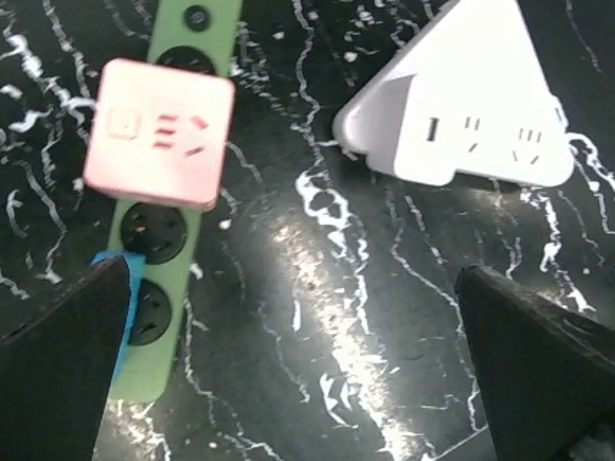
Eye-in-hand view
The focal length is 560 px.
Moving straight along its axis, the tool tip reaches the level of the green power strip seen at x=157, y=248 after 99 mm.
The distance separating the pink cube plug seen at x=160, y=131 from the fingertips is 134 mm.
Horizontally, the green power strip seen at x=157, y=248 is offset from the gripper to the left.
